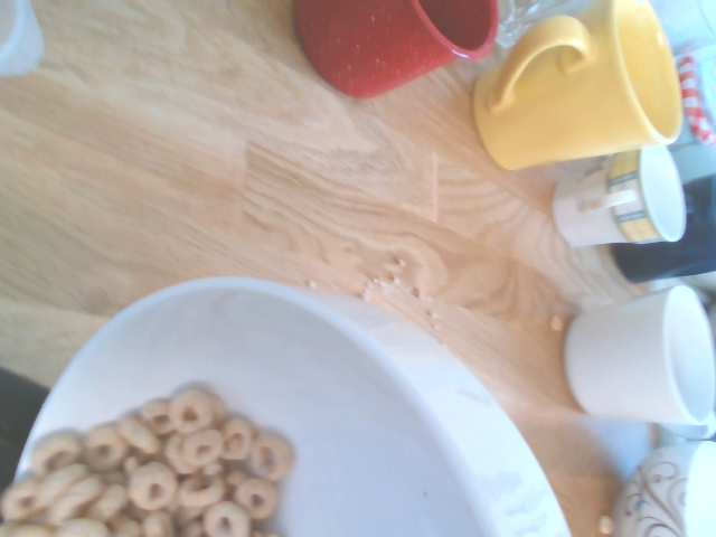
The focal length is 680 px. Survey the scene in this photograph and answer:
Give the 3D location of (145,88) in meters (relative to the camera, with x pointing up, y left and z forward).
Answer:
(0.075, 0.092, 0.294)

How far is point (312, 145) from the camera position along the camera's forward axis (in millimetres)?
361

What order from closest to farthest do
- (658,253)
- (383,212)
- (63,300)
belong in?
(63,300) < (383,212) < (658,253)

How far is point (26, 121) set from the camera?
0.254 m

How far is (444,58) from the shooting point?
348 millimetres

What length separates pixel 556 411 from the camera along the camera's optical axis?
0.495 m

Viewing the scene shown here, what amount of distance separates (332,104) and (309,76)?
20mm

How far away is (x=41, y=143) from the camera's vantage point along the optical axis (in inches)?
10.08

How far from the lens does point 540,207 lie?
538 millimetres

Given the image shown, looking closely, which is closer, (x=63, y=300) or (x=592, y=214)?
(x=63, y=300)

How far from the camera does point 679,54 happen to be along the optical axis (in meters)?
0.553

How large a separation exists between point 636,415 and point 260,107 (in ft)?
1.127

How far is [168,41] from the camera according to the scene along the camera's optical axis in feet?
1.008

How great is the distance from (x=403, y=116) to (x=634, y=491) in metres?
0.322

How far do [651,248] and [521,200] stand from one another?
0.163m

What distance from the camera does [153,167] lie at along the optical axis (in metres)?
0.288

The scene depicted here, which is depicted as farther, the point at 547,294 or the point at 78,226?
the point at 547,294

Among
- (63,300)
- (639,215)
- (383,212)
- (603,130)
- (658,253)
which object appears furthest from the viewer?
(658,253)

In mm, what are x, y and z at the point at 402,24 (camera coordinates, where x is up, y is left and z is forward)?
(116, -21, 330)

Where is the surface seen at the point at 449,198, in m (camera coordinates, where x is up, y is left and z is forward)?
(0.043, -0.059, 0.445)

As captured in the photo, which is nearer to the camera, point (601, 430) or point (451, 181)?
point (451, 181)

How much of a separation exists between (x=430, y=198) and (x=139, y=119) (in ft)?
0.651

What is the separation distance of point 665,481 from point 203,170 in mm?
385
